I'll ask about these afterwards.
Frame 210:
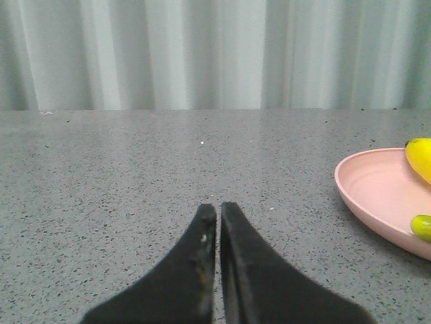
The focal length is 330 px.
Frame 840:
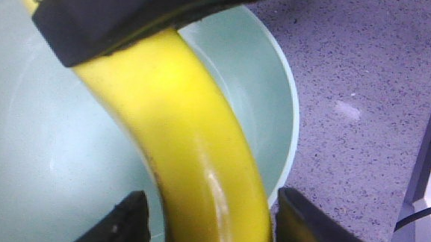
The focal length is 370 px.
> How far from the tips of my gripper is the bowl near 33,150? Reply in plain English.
The distance from the fingertips to the bowl near 33,150 is 17.1cm.
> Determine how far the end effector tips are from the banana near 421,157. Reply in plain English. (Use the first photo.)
The Euclidean distance from the gripper fingertips to the banana near 421,157 is 30.6cm.
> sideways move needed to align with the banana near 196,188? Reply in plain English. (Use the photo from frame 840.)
Seen from the wrist camera, the banana near 196,188 is offset from the fingertips by 0.4cm left.
